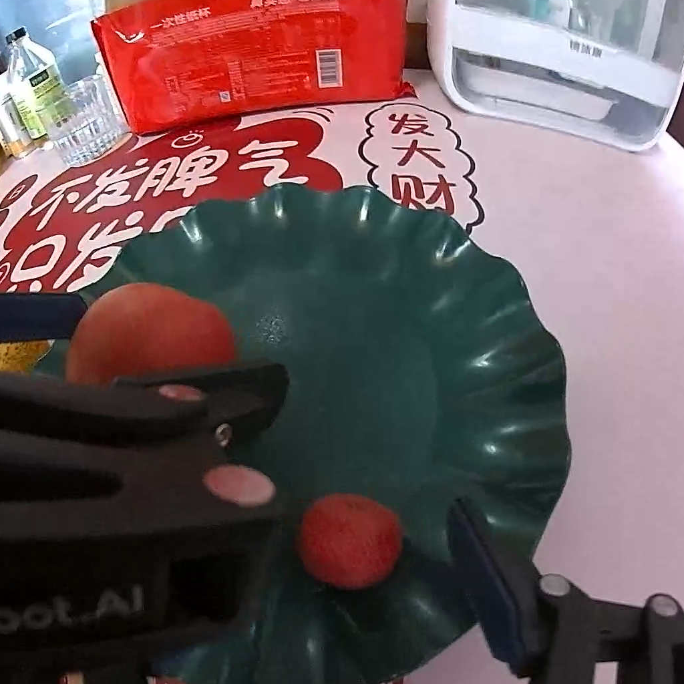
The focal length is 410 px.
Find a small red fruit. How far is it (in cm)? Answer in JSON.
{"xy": [349, 541], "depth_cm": 11.7}
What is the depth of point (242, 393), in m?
0.088
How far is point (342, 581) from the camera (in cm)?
11.6
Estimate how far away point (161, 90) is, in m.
0.277
